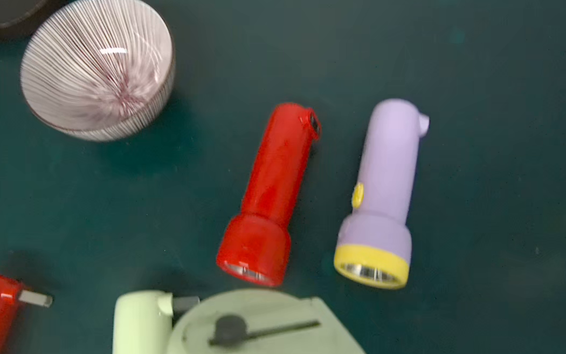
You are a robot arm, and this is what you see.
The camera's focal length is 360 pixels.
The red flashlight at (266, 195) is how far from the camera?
about 24.8 centimetres
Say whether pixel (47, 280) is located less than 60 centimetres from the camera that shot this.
yes
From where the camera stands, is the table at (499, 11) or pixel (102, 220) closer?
pixel (102, 220)
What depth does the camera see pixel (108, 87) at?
about 29.8 centimetres
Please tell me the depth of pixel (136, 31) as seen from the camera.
about 29.7 centimetres
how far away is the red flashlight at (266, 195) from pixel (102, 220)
about 13.6 centimetres
